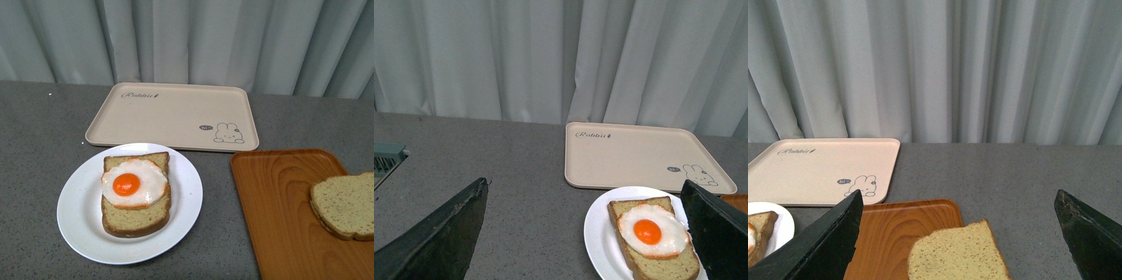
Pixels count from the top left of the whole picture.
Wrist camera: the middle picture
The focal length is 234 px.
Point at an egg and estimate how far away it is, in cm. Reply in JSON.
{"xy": [651, 232], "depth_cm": 35.1}
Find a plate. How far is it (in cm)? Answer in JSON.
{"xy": [599, 234], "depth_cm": 37.3}
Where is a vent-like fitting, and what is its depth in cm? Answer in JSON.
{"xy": [386, 159], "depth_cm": 53.3}
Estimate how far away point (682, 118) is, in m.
0.689
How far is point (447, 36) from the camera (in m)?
0.574
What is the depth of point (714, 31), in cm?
54.6
